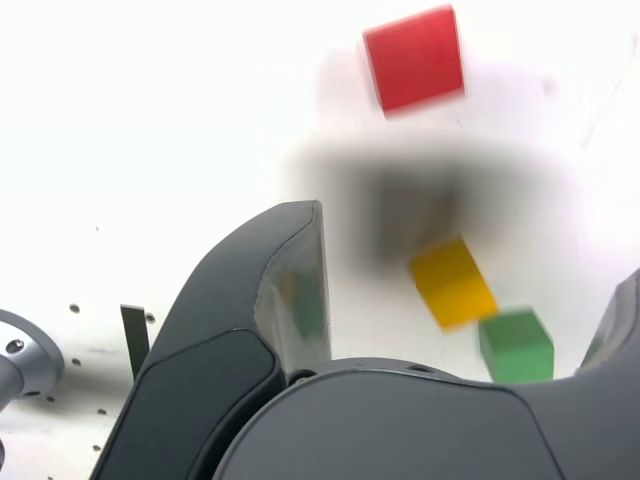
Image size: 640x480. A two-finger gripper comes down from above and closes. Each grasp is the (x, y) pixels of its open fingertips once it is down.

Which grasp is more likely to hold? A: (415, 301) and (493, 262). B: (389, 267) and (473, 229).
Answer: A

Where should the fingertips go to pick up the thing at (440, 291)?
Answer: [[409, 295], [492, 258]]

